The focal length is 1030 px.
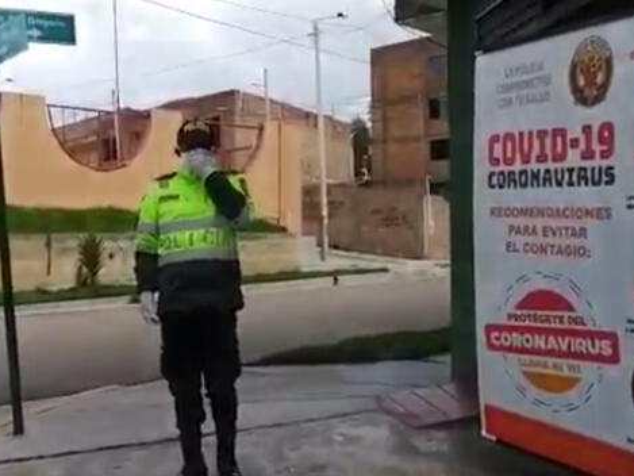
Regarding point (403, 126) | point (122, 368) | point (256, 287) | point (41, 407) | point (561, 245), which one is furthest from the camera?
point (403, 126)

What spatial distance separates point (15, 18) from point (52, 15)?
28cm

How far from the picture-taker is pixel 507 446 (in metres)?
4.83

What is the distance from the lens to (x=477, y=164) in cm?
467

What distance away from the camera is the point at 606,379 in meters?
4.05

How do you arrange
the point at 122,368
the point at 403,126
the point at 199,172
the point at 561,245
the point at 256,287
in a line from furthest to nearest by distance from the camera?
the point at 403,126
the point at 256,287
the point at 122,368
the point at 199,172
the point at 561,245

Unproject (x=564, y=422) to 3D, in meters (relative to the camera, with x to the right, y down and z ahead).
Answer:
(1.04, 0.77, 4.33)

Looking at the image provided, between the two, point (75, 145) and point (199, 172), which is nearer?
point (199, 172)

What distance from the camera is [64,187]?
2398 cm

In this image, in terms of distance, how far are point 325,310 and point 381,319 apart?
6.71 ft

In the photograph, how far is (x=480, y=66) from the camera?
184 inches

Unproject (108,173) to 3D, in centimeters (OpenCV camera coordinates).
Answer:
(-500, -154, 2476)

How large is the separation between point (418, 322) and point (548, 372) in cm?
969

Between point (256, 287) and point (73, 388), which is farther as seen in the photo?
point (256, 287)

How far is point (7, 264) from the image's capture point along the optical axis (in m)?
6.55

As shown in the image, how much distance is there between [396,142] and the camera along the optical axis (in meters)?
48.7

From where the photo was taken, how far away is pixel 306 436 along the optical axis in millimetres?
6351

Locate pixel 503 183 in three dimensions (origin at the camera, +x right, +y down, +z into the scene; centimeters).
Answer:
(81, -24, 449)

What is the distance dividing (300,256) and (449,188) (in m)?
21.0

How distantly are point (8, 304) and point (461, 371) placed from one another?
3.00 m

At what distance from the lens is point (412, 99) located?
4710 cm

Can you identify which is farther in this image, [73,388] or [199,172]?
[73,388]

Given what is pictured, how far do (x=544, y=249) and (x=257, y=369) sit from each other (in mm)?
5813
